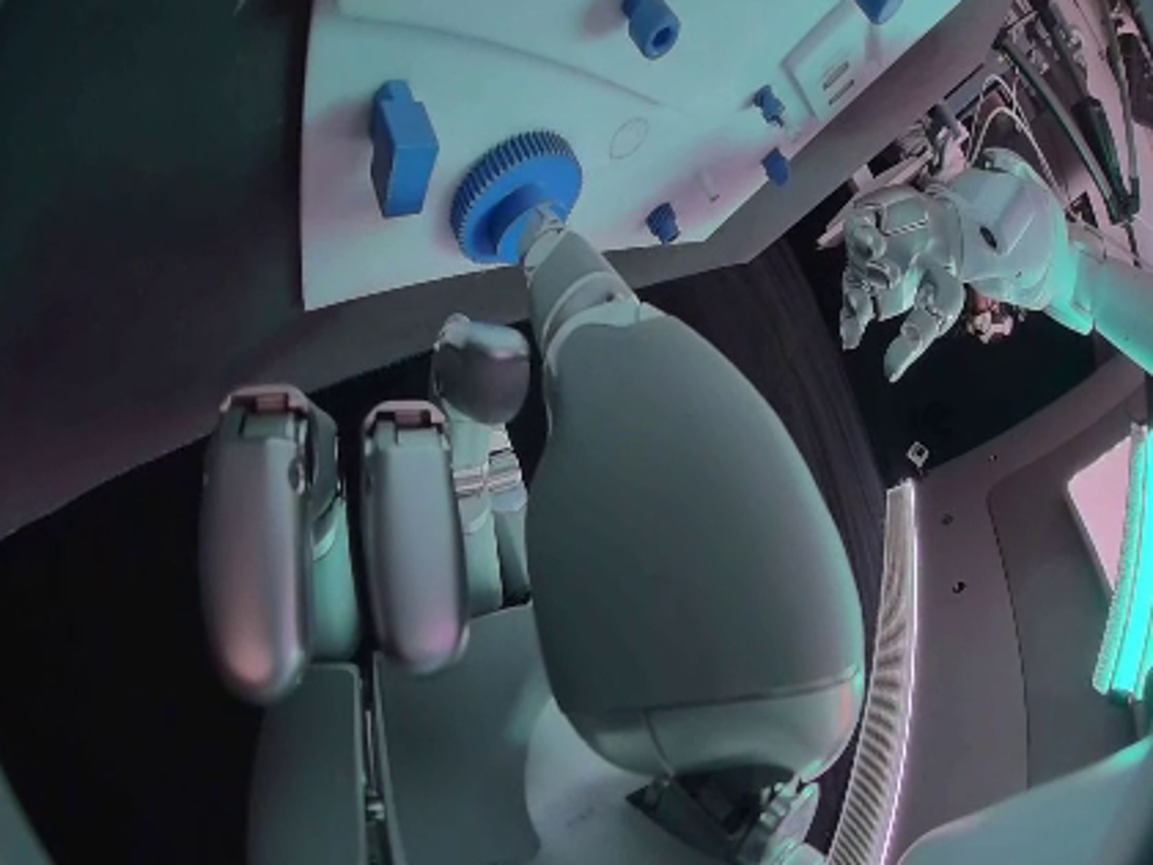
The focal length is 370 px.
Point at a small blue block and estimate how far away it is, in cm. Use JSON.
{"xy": [407, 141], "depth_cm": 7.6}
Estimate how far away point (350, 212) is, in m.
0.113
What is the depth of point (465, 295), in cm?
22.4
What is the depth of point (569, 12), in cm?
7.9
